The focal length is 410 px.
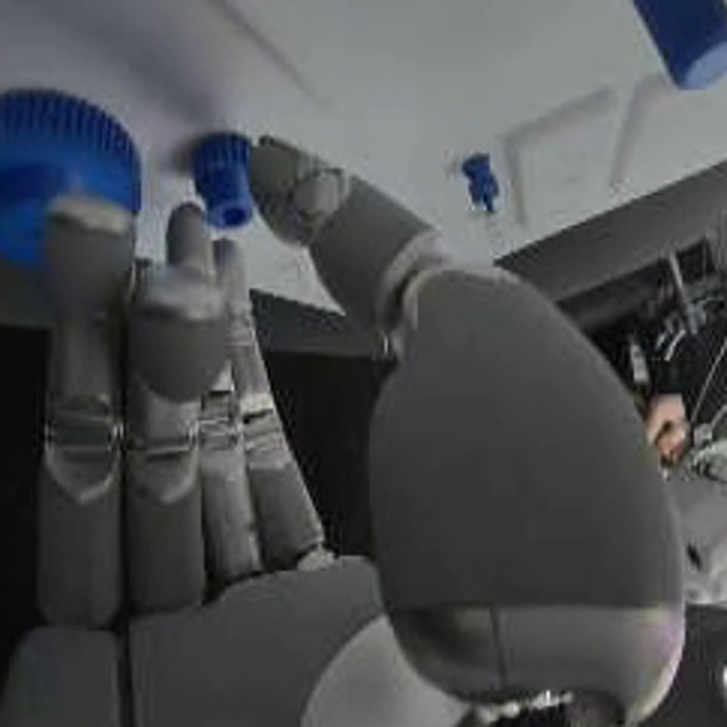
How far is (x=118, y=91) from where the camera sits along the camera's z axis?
86 millimetres

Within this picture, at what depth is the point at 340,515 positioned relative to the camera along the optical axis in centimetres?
102.8

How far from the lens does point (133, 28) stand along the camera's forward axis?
2.81 inches

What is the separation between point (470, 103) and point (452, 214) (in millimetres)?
89

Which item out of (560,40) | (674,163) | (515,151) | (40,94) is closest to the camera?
(40,94)

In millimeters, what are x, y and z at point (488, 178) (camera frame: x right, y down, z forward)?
(55, -64, 166)

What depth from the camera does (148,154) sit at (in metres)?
0.112

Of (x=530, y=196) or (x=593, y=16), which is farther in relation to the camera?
(x=530, y=196)

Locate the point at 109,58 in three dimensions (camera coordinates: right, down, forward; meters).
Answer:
(-0.062, -0.059, 0.075)

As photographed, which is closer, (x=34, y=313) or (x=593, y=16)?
(x=593, y=16)

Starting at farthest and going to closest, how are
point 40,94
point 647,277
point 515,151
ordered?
point 647,277, point 515,151, point 40,94

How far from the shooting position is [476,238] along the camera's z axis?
0.266 m

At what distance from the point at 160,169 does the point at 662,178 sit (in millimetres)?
317

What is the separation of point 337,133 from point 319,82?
0.037m

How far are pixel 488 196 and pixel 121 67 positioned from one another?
5.81 inches

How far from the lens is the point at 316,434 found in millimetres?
1025

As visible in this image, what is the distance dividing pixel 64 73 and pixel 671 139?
0.280 m

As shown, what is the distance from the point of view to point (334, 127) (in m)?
0.129

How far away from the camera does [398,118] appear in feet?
0.430

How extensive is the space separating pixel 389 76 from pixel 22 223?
0.365 ft

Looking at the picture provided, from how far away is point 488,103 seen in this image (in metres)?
0.134

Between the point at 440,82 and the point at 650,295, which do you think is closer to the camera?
the point at 440,82

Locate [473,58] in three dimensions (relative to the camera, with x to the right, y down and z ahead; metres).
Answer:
(0.035, -0.074, 0.108)
